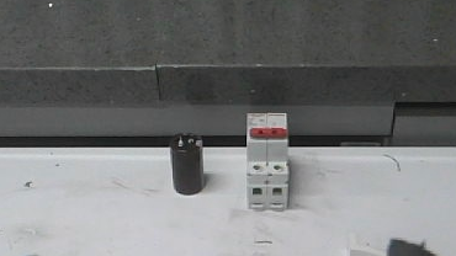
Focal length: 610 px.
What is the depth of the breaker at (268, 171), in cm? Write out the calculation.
Actual span ≈ 8.4 cm
Edges: (268, 113), (268, 208)
Span in the image = 208 - 113 = 95 px
Distance = focal length · actual span / span in the image = 610 · 8.4 / 95 = 53.9 cm
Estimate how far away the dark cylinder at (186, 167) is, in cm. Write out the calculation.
Actual span ≈ 5.7 cm
Edges: (186, 133), (186, 193)
Span in the image = 193 - 133 = 60 px
Distance = focal length · actual span / span in the image = 610 · 5.7 / 60 = 58.0 cm
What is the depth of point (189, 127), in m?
0.615
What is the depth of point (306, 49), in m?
0.579
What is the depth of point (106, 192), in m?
0.571
